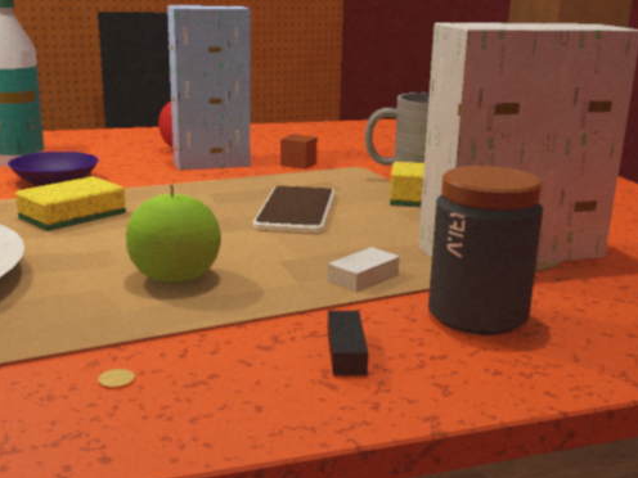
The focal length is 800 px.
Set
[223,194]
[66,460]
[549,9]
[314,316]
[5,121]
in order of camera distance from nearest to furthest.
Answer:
1. [66,460]
2. [314,316]
3. [223,194]
4. [5,121]
5. [549,9]

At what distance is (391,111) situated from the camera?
93.0 cm

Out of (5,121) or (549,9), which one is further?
(549,9)

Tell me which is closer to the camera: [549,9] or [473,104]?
[473,104]

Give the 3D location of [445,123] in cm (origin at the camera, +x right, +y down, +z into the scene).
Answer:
(10.5, -9.5, 66.3)

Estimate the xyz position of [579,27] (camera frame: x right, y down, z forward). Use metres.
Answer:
(0.216, -0.176, 0.665)

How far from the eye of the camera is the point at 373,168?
1028mm

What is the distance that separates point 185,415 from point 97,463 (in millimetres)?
61

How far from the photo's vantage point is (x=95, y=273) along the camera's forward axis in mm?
658

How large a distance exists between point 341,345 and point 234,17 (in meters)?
0.56

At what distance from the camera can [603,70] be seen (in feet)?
2.17

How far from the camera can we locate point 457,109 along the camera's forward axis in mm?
641

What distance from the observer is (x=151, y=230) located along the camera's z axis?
605 millimetres

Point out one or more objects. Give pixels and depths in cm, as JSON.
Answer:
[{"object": "jar", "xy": [485, 249], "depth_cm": 54.4}, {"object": "phone", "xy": [295, 210], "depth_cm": 81.0}, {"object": "bowl", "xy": [53, 163], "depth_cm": 96.0}, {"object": "box", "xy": [210, 86], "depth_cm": 97.2}]

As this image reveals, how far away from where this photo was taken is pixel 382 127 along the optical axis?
1.29 m

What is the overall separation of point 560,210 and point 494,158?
8.4cm

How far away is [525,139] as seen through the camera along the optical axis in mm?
661

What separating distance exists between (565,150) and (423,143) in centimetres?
25.1
